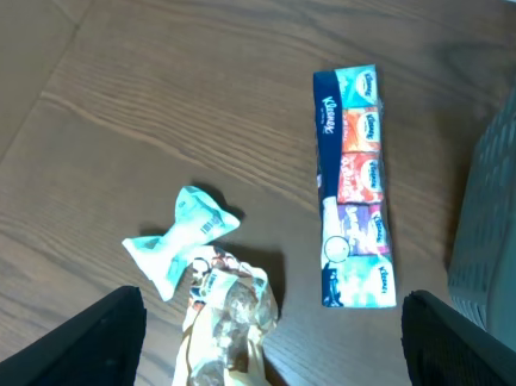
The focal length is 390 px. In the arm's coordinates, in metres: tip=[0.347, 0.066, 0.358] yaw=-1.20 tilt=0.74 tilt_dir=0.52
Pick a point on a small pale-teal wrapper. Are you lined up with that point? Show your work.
Small pale-teal wrapper: at (181, 237)
Going straight down, the gripper lands at: (313, 287)
Error right in the picture ≈ -0.149 m
Error up in the picture ≈ 0.054 m
Picture right, in the arm's axes = (cos(yaw), sin(yaw)) = (cos(-1.20), sin(-1.20)) = (0.362, -0.932)
Picture up, in the arm's axes = (-sin(yaw), cos(yaw)) = (0.932, 0.362)
Move = error right × picture right + error up × picture up = -0.149 × (0.362, -0.932) + 0.054 × (0.932, 0.362) = (-0.004, 0.158) m
Target = tip + move = (0.347, 0.066) + (-0.004, 0.158) = (0.343, 0.224) m
Distance to move = √((-0.004)² + 0.158²) = 0.158 m
Lined up (within 0.02 m)? 0.158 ≥ 0.02, so no
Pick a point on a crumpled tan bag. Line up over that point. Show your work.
Crumpled tan bag: at (229, 327)
Going straight down, the gripper lands at: (313, 287)
Error right in the picture ≈ -0.090 m
Error up in the picture ≈ -0.041 m
Picture right, in the arm's axes = (cos(yaw), sin(yaw)) = (cos(-1.20), sin(-1.20)) = (0.362, -0.932)
Picture up, in the arm's axes = (-sin(yaw), cos(yaw)) = (0.932, 0.362)
Move = error right × picture right + error up × picture up = -0.090 × (0.362, -0.932) + (-0.041) × (0.932, 0.362) = (-0.071, 0.069) m
Target = tip + move = (0.347, 0.066) + (-0.071, 0.069) = (0.276, 0.135) m
Distance to move = √((-0.071)² + 0.069²) = 0.099 m
Lined up before moving (within 0.02 m)? 0.099 ≥ 0.02, so no
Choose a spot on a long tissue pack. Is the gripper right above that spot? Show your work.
Long tissue pack: at (354, 190)
Going straight down, the gripper lands at: (313, 287)
Error right in the picture ≈ 0.046 m
Error up in the picture ≈ 0.100 m
Picture right, in the arm's axes = (cos(yaw), sin(yaw)) = (cos(-1.20), sin(-1.20)) = (0.362, -0.932)
Picture up, in the arm's axes = (-sin(yaw), cos(yaw)) = (0.932, 0.362)
Move = error right × picture right + error up × picture up = 0.046 × (0.362, -0.932) + 0.100 × (0.932, 0.362) = (0.110, -0.007) m
Target = tip + move = (0.347, 0.066) + (0.110, -0.007) = (0.457, 0.059) m
Distance to move = √(0.110² + (-0.007)²) = 0.110 m
Lined up (within 0.02 m)? 0.110 ≥ 0.02, so no
